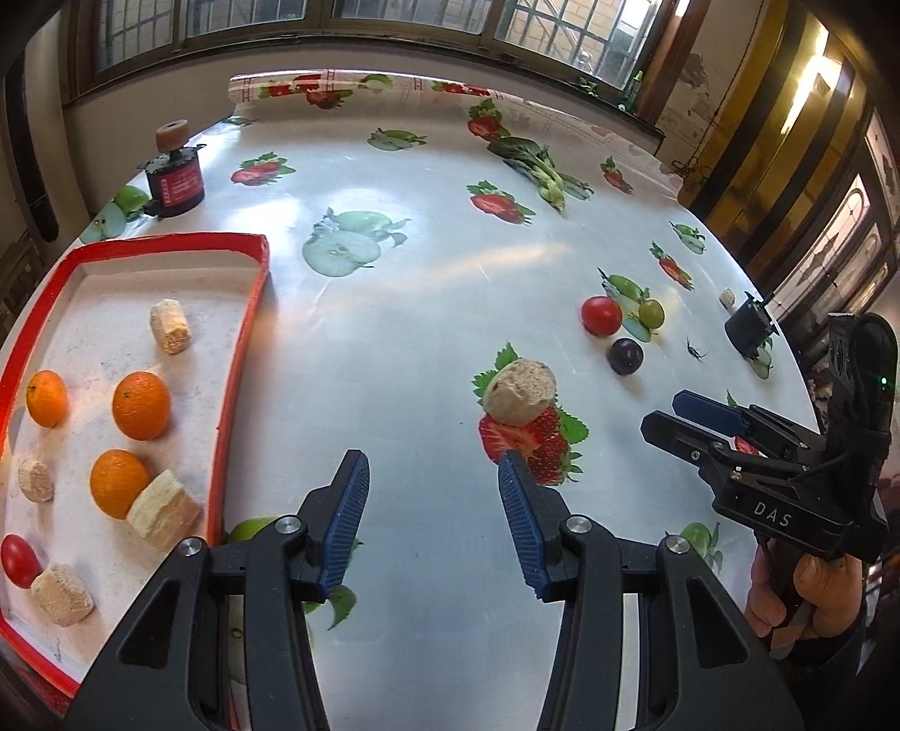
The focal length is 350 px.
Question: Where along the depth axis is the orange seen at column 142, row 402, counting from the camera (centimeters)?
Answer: 12.4 centimeters

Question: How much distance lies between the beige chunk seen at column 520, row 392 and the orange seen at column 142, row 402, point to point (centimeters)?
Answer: 19.5 centimeters

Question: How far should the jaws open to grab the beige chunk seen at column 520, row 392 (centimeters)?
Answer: 4.2 centimeters

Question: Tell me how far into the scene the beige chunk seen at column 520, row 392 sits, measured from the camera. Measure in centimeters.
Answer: 17.9 centimeters

